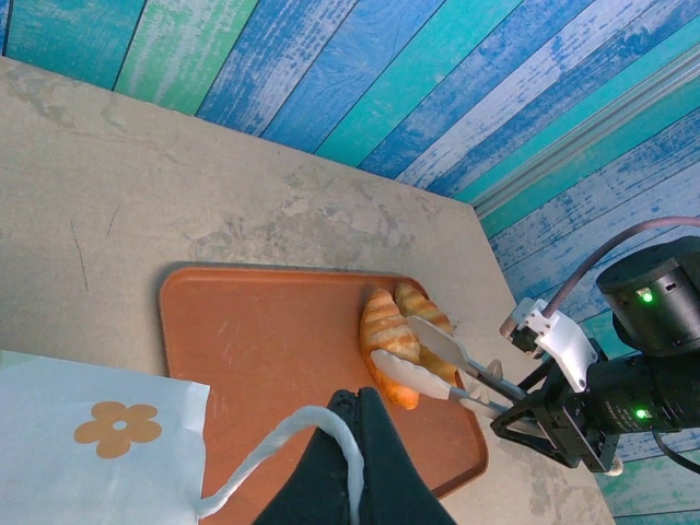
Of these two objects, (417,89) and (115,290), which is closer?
(115,290)

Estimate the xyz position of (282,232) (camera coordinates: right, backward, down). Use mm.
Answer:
(-83, -511, -36)

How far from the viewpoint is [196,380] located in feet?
1.170

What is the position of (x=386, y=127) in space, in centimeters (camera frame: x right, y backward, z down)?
(5.4, -66.5, -21.1)

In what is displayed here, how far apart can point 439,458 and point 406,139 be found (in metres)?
0.479

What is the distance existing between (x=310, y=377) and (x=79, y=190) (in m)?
0.274

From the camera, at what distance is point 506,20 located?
0.550 metres

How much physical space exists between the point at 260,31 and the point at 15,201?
29.6 cm

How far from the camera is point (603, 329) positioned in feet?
2.525

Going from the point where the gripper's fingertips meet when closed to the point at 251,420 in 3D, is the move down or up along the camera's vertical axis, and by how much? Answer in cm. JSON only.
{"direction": "down", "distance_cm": 10.4}

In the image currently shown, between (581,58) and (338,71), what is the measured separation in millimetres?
391

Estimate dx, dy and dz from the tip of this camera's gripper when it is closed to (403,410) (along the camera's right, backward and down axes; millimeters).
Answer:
(58, -396, 137)

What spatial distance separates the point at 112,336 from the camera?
33.3 centimetres

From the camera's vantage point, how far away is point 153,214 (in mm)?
410

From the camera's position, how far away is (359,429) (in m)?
0.074

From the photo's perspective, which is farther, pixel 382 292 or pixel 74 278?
pixel 382 292

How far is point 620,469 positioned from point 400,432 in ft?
0.690

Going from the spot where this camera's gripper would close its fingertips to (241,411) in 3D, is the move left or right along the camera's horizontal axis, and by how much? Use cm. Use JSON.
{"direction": "left", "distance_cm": 9.6}

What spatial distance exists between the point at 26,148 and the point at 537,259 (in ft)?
2.748

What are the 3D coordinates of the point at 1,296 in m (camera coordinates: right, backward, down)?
(-0.248, -0.299, 0.024)

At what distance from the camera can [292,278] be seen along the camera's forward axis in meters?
0.479

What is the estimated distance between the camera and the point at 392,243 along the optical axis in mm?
652

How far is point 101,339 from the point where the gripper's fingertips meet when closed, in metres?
0.303

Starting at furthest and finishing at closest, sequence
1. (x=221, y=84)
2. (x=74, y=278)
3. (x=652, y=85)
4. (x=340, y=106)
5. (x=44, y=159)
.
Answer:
(x=652, y=85)
(x=340, y=106)
(x=221, y=84)
(x=44, y=159)
(x=74, y=278)

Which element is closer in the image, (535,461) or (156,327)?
(156,327)

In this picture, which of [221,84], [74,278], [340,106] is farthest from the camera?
[340,106]

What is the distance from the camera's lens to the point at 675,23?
2.094 ft
